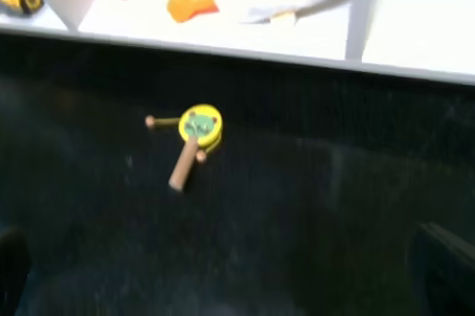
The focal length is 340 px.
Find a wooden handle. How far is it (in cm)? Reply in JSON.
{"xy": [184, 164], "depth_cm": 36.8}
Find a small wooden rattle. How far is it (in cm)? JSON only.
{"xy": [200, 121], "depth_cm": 39.3}
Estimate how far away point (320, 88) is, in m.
0.377
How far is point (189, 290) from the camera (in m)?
0.322
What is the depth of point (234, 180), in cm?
35.8
